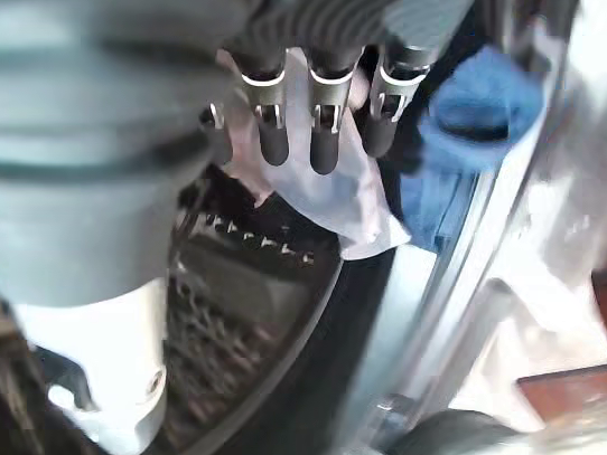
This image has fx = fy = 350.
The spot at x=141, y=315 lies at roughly 7cm from the camera.
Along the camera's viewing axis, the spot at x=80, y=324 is 6cm out.
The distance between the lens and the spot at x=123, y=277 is 6cm.
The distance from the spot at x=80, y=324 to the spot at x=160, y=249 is 2cm.
